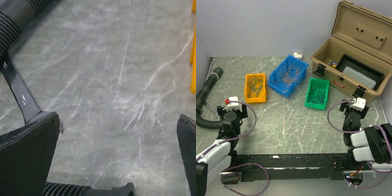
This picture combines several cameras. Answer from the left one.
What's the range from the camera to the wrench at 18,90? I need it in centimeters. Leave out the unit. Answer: 28.5
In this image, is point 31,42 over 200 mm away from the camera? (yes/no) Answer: Yes
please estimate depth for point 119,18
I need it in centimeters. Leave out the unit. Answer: 29.9
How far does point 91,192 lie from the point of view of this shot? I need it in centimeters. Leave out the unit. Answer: 16.3
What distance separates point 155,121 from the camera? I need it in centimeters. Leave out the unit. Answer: 21.5
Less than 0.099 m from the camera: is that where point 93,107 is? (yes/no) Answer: No
